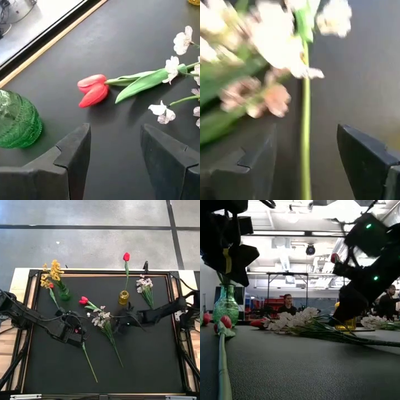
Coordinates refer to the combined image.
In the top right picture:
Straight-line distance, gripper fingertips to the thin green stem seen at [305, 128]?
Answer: Approximately 1.9 cm
